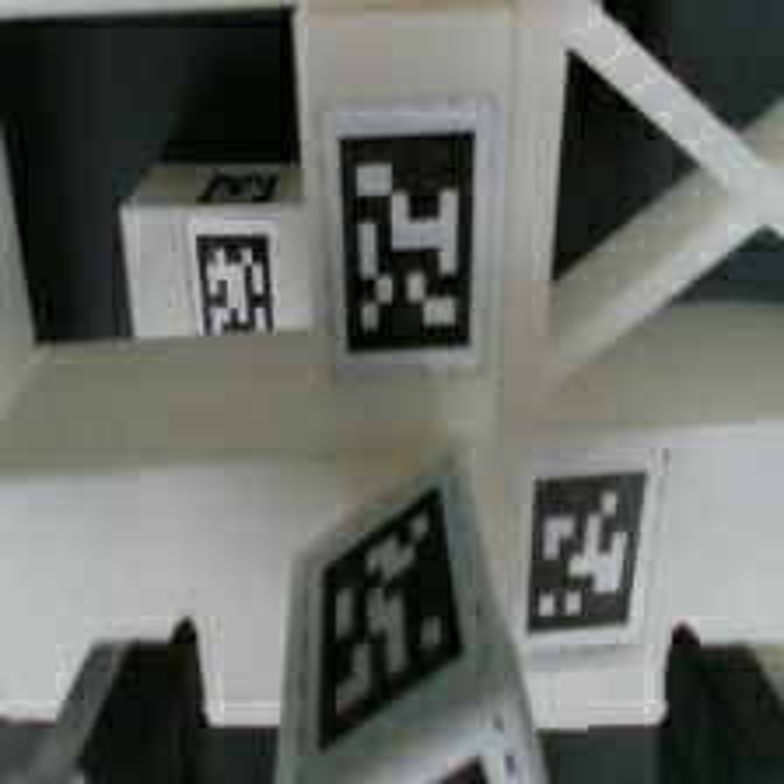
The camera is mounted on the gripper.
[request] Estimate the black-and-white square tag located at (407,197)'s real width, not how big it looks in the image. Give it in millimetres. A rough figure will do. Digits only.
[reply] 25
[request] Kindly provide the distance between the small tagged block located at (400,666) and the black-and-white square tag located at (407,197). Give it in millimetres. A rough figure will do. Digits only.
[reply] 39
